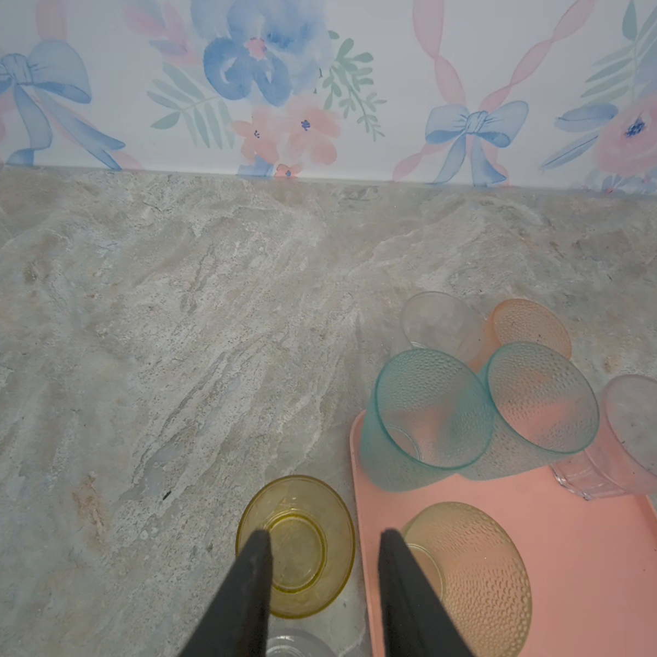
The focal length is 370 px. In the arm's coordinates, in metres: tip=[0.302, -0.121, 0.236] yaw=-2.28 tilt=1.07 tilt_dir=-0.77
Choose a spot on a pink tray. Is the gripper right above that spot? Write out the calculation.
Pink tray: pixel (616, 600)
Going straight down, the gripper lands at: (292, 590)
Gap right in the picture ≈ 0.262 m
Gap up in the picture ≈ -0.008 m
Picture right, in the arm's axes = (cos(yaw), sin(yaw)) = (cos(-2.28), sin(-2.28)) = (-0.651, -0.759)
Picture up, in the arm's axes = (-sin(yaw), cos(yaw)) = (0.759, -0.651)
Move = gap right × picture right + gap up × picture up = 0.262 × (-0.651, -0.759) + (-0.008) × (0.759, -0.651) = (-0.177, -0.194) m
Target = tip + move = (0.302, -0.121) + (-0.177, -0.194) = (0.125, -0.315) m
Length of the move = √((-0.177)² + (-0.194)²) = 0.263 m
Lined up (within 0.02 m)? 0.263 ≥ 0.02, so no
